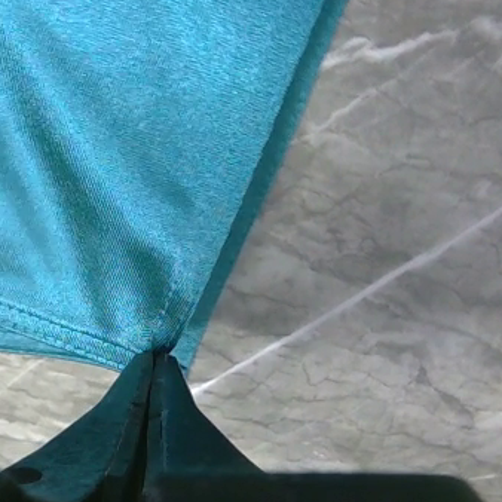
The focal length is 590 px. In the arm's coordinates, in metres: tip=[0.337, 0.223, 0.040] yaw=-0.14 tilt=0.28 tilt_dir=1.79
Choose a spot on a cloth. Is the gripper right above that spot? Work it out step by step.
Cloth: at (12, 144)
Going straight down, the gripper lands at: (164, 320)
Offset right in the picture ≈ -0.036 m
Offset up in the picture ≈ 0.050 m
Picture right, in the arm's axes = (cos(yaw), sin(yaw)) = (cos(-0.14), sin(-0.14)) = (0.990, -0.140)
Picture up, in the arm's axes = (-sin(yaw), cos(yaw)) = (0.140, 0.990)
Move = offset right × picture right + offset up × picture up = -0.036 × (0.990, -0.140) + 0.050 × (0.140, 0.990) = (-0.029, 0.055) m
New position = tip + move = (0.337, 0.223) + (-0.029, 0.055) = (0.308, 0.278) m
Distance to move = √((-0.029)² + 0.055²) = 0.062 m
Lined up (within 0.02 m)? 0.062 ≥ 0.02, so no
